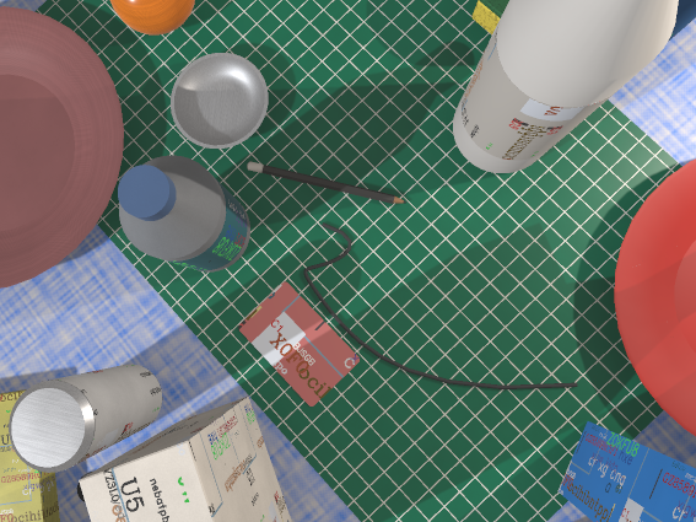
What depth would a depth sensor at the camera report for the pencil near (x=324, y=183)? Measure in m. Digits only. 0.479
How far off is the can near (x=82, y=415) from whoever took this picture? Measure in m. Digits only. 0.339
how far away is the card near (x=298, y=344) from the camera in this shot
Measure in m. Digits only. 0.473
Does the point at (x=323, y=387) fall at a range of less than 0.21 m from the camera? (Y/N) N
